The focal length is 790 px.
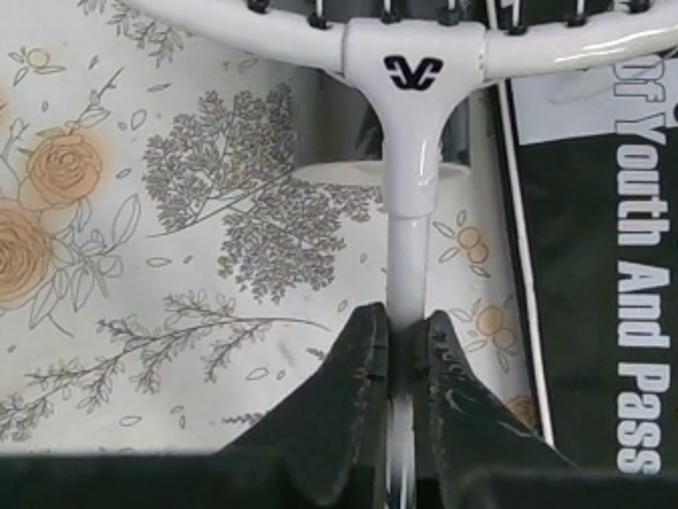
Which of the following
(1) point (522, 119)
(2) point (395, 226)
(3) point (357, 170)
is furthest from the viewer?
(1) point (522, 119)

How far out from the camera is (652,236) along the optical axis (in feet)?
0.953

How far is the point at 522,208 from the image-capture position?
30.6cm

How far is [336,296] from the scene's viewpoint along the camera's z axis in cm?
32.6

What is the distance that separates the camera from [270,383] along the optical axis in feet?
1.055

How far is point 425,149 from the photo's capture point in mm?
120

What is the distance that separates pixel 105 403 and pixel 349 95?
0.153 meters

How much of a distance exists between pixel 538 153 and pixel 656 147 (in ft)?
0.150

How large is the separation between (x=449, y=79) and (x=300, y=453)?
0.059m

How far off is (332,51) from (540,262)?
207 millimetres

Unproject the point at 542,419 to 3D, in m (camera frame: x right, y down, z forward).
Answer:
(0.079, 0.064, 0.303)

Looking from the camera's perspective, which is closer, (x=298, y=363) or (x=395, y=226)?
(x=395, y=226)

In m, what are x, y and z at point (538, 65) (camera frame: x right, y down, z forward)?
(0.029, -0.027, 0.111)

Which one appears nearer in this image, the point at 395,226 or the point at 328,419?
the point at 328,419

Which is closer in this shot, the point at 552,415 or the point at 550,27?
the point at 550,27

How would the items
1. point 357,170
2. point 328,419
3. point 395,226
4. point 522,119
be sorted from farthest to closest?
point 522,119
point 357,170
point 395,226
point 328,419

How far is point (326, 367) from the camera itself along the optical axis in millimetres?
112

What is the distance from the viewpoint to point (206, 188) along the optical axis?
1.049 feet

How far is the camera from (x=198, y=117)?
32.0 cm

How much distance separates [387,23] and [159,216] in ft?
0.717

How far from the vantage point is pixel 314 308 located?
1.064 feet

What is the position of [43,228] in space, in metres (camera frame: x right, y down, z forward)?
(-0.113, -0.010, 0.312)

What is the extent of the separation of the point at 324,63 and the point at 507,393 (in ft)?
0.806
